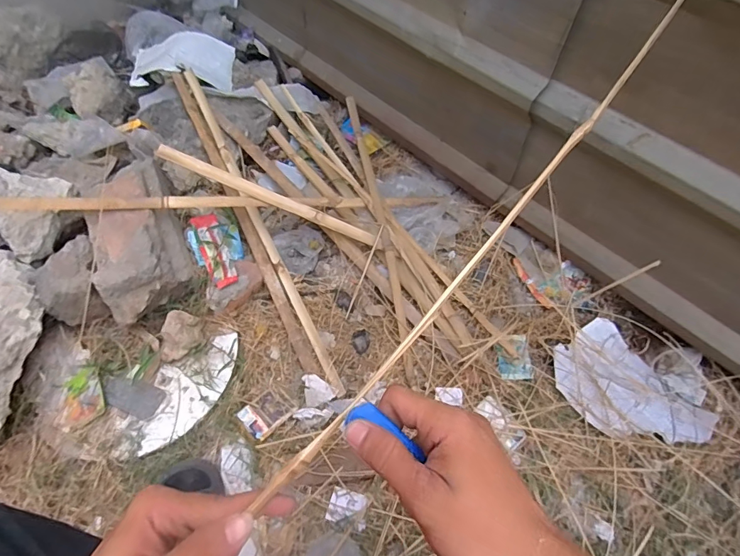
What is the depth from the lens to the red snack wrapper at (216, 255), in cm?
94.4
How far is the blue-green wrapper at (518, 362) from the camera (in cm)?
88.4
